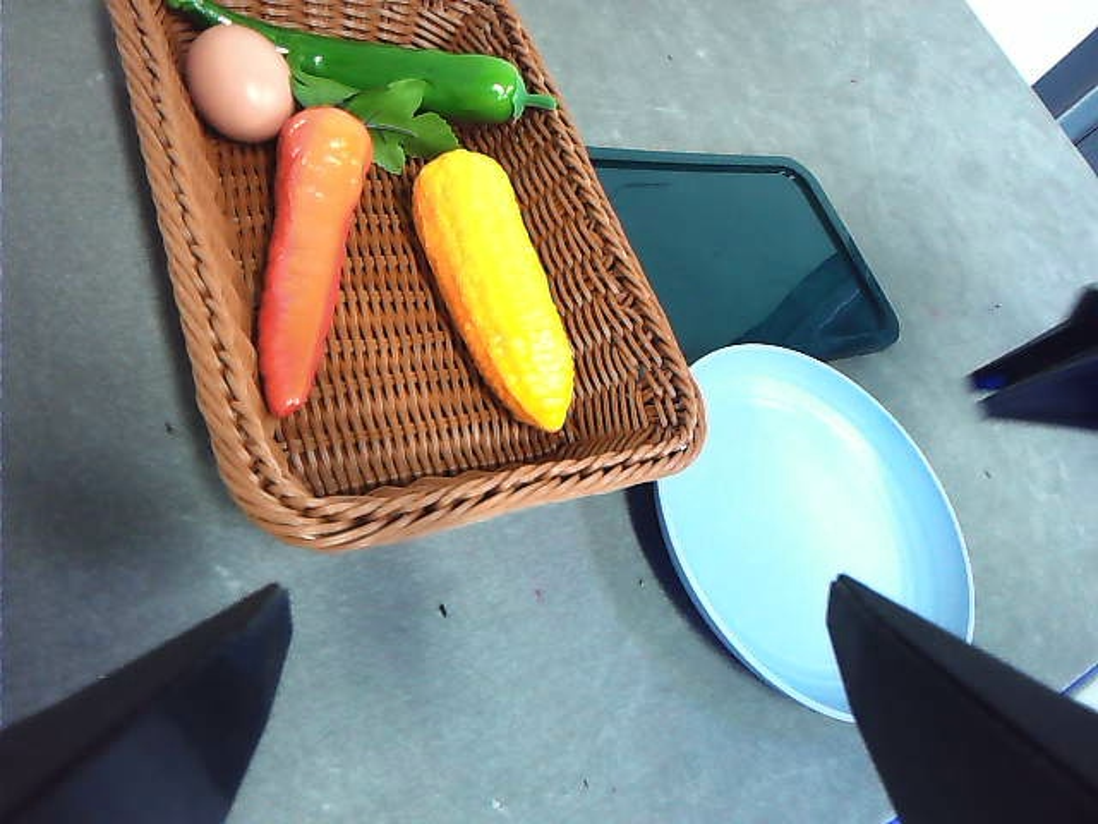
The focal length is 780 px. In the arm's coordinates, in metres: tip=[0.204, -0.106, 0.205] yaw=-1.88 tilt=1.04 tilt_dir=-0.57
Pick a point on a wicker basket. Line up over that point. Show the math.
Wicker basket: pixel (259, 491)
Where the gripper would land: (341, 803)
Gap right in the image ≈ -0.050 m
Gap up in the image ≈ 0.070 m
Image right, in the arm's axes = (cos(yaw), sin(yaw)) = (cos(-1.88), sin(-1.88)) = (-0.304, -0.953)
Image up, in the arm's axes = (-sin(yaw), cos(yaw)) = (0.953, -0.304)
Move = gap right * image right + gap up * image up = -0.050 * (-0.304, -0.953) + 0.070 * (0.953, -0.304) = (0.082, 0.026) m
Goal = tip + move = (0.204, -0.106) + (0.082, 0.026) = (0.286, -0.080) m
Length of the move = sqrt(0.082^2 + 0.026^2) = 0.086 m
Lined up before the move (within 0.02 m)? 0.086 >= 0.02, so no
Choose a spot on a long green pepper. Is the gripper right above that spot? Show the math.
Long green pepper: pixel (404, 74)
Where the gripper would land: (341, 803)
Gap right in the image ≈ -0.033 m (measured parallel to the ground, though from here the point appears right of the landing spot)
Gap up in the image ≈ 0.304 m
Image right, in the arm's axes = (cos(yaw), sin(yaw)) = (cos(-1.88), sin(-1.88)) = (-0.304, -0.953)
Image up, in the arm's axes = (-sin(yaw), cos(yaw)) = (0.953, -0.304)
Move = gap right * image right + gap up * image up = -0.033 * (-0.304, -0.953) + 0.304 * (0.953, -0.304) = (0.300, -0.061) m
Goal = tip + move = (0.204, -0.106) + (0.300, -0.061) = (0.504, -0.167) m
Length of the move = sqrt(0.300^2 + (-0.061)^2) = 0.306 m
Lined up (within 0.02 m)? 0.306 >= 0.02, so no
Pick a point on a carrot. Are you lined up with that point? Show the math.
Carrot: pixel (306, 248)
Where the gripper would land: (341, 803)
Gap right in the image ≈ -0.056 m
Gap up in the image ≈ 0.188 m
Image right, in the arm's axes = (cos(yaw), sin(yaw)) = (cos(-1.88), sin(-1.88)) = (-0.304, -0.953)
Image up, in the arm's axes = (-sin(yaw), cos(yaw)) = (0.953, -0.304)
Move = gap right * image right + gap up * image up = -0.056 * (-0.304, -0.953) + 0.188 * (0.953, -0.304) = (0.196, -0.004) m
Goal = tip + move = (0.204, -0.106) + (0.196, -0.004) = (0.400, -0.110) m
Length of the move = sqrt(0.196^2 + (-0.004)^2) = 0.196 m
Lined up (within 0.02 m)? 0.196 >= 0.02, so no
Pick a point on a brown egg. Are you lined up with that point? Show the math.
Brown egg: pixel (241, 81)
Where the gripper would land: (341, 803)
Gap right in the image ≈ -0.097 m
Gap up in the image ≈ 0.257 m
Image right, in the arm's axes = (cos(yaw), sin(yaw)) = (cos(-1.88), sin(-1.88)) = (-0.304, -0.953)
Image up, in the arm's axes = (-sin(yaw), cos(yaw)) = (0.953, -0.304)
Move = gap right * image right + gap up * image up = -0.097 * (-0.304, -0.953) + 0.257 * (0.953, -0.304) = (0.274, 0.014) m
Goal = tip + move = (0.204, -0.106) + (0.274, 0.014) = (0.478, -0.092) m
Length of the move = sqrt(0.274^2 + 0.014^2) = 0.274 m
Lined up (within 0.02 m)? 0.274 >= 0.02, so no
